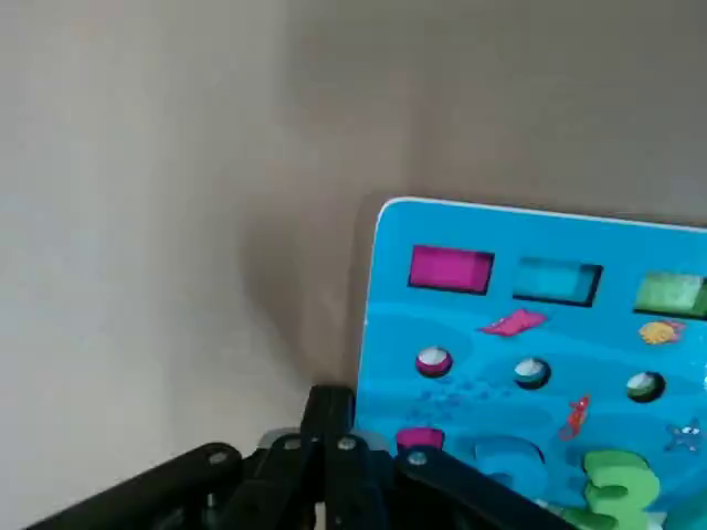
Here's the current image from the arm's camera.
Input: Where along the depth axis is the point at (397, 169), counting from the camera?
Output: 13.1 centimetres
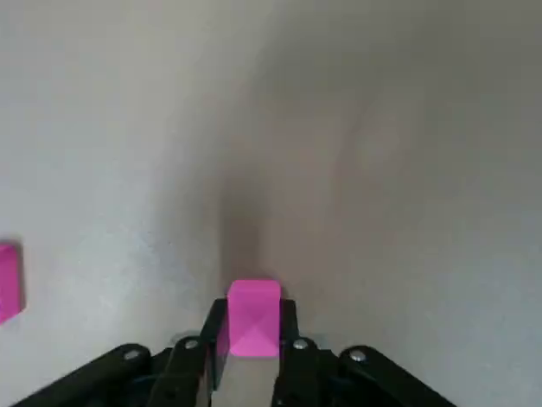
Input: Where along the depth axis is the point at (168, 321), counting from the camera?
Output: 16.7 centimetres
